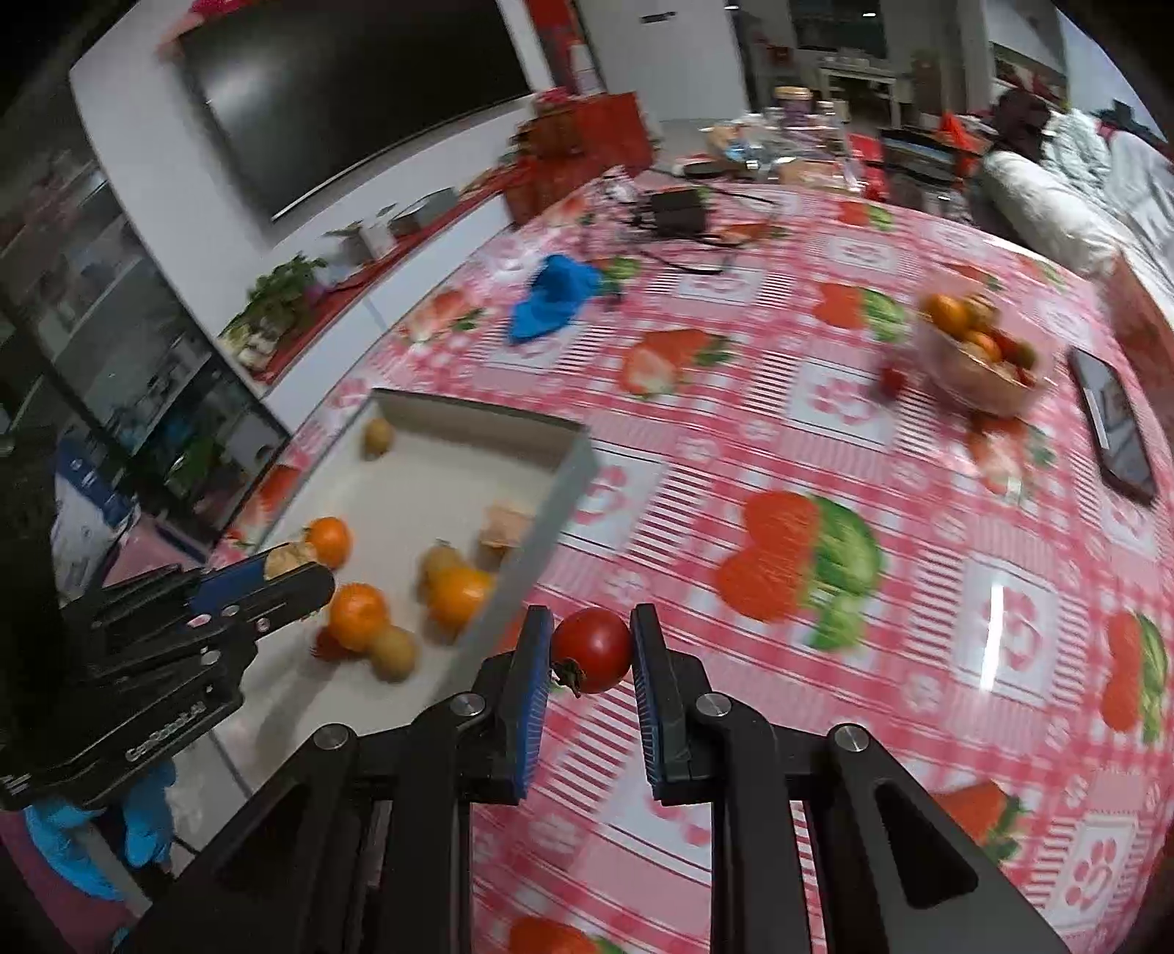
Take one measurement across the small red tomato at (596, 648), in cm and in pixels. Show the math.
True size: about 2.1 cm
Opposite edges: (567, 616), (623, 678)
Apparent size = sqrt((623 - 567)^2 + (678 - 616)^2) = 84 px
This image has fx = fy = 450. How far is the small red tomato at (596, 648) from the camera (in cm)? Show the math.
Depth = focal length * true size / apparent size = 450 * 2.1 / 84 = 11.2 cm
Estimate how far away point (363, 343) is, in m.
1.486
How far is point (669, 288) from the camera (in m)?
0.369
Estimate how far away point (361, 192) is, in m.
1.428
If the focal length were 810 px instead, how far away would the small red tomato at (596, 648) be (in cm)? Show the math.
Depth = focal length * true size / apparent size = 810 * 2.1 / 84 = 20.2 cm
